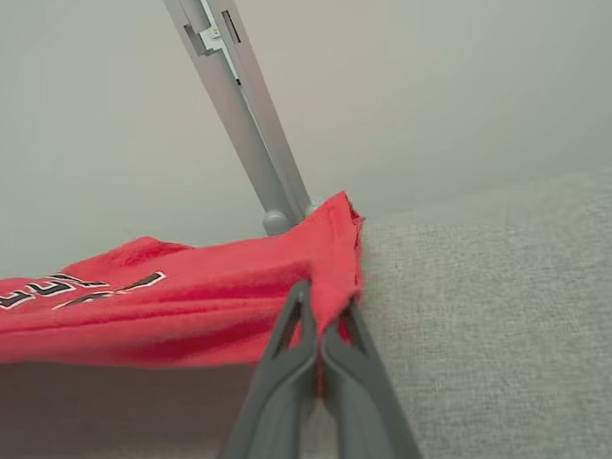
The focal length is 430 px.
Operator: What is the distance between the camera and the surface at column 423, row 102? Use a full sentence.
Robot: The depth of the surface at column 423, row 102 is 51.4 cm.
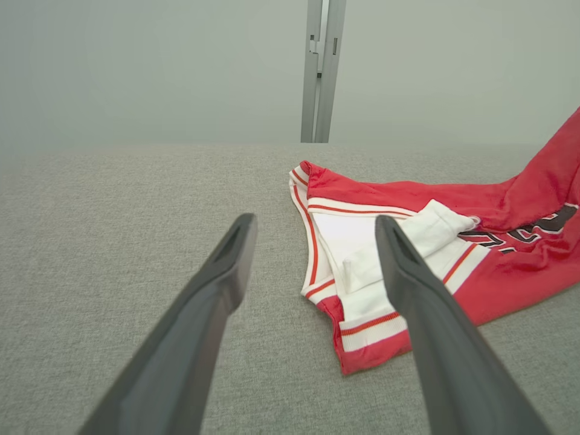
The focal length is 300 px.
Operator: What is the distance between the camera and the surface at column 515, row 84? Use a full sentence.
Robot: The depth of the surface at column 515, row 84 is 75.5 cm.
